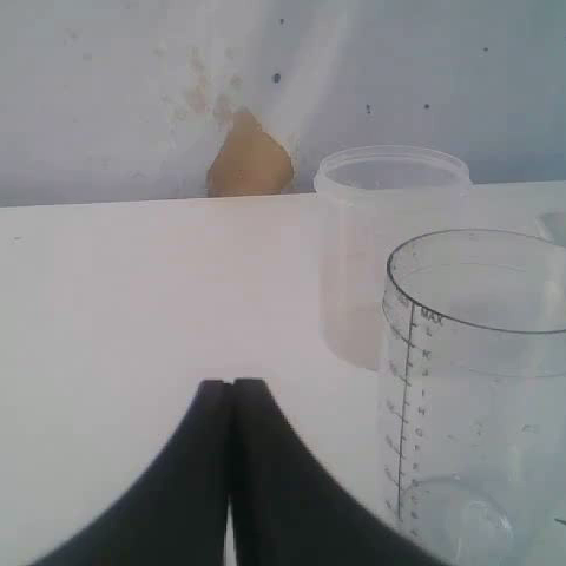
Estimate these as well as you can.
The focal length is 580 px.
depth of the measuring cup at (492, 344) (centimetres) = 20.3
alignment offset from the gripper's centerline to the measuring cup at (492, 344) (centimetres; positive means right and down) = +9.2, +2.8
